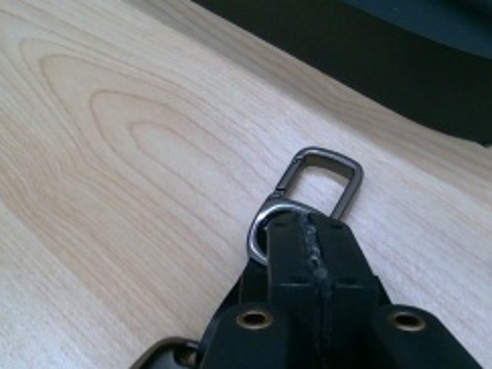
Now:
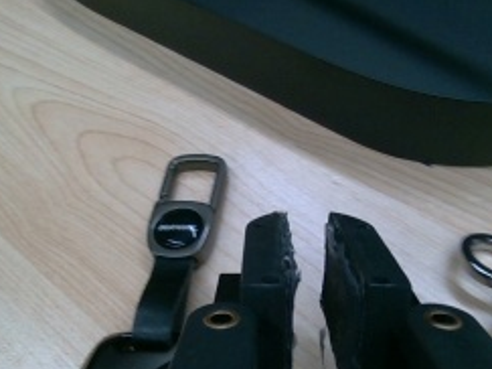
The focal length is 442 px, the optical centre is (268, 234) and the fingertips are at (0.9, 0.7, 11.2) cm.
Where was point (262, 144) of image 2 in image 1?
[297, 114]
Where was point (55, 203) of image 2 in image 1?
[64, 170]
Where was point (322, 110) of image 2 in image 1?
[365, 77]
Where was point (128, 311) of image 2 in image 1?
[143, 295]
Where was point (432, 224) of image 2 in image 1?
[488, 213]
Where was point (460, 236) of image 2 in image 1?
out of view
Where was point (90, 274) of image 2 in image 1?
[101, 251]
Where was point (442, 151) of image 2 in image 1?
out of view
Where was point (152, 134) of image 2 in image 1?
[174, 97]
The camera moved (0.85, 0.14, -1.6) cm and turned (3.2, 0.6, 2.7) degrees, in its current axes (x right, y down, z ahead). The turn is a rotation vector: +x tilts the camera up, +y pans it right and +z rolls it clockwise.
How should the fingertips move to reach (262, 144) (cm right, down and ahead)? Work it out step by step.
In image 1: (297, 114)
Lens distortion: small
Corrected for the turn = (297, 114) rotated by (-3.2, -0.6, -2.7) degrees = (287, 139)
Disparity in x = 287 - 262 = 25 px
Pixels from centre = 287 - 268 = 19 px
Depth = (focal length · move right - pixels from centre · move ahead) / disparity = (442 · 0.85 - 19 · (-1.6)) / 25 = (375.7 - (-30.4)) / 25 = 406.1 / 25 = 16.2 cm
Right of the camera = (x - centre x) · depth / focal length = (262 - 268) · 16.2 / 442 = -0.2 cm
Down from the camera = (y - centre y) · depth / focal length = (144 - 234) · 16.2 / 442 = -3.3 cm
Offset = (right, down, depth) - fingertips = (-0.2, -3.3, 16.2) - (0.9, 0.7, 11.2) = (-1.1, -4.0, 5.0) cm
Would closing now pinch that exact spot? no
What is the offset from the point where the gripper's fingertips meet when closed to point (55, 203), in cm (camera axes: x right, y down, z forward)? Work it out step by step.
In image 1: (64, 170)
Lens distortion: small
Corrected for the turn = (64, 170) rotated by (-3.2, -0.6, -2.7) degrees = (57, 205)
Disparity in x = 57 - 55 = 2 px, too small to triangulate
Depth by eye ≈ 15.5 cm
Right of the camera = (x - centre x) · depth / focal length = (55 - 268) · 15.5 / 442 = -7.5 cm
Down from the camera = (y - centre y) · depth / focal length = (203 - 234) · 15.5 / 442 = -1.1 cm
Offset = (right, down, depth) - fingertips = (-7.5, -1.1, 15.5) - (0.9, 0.7, 11.2) = (-8.4, -1.8, 4.3) cm
Would closing now pinch that exact spot? no
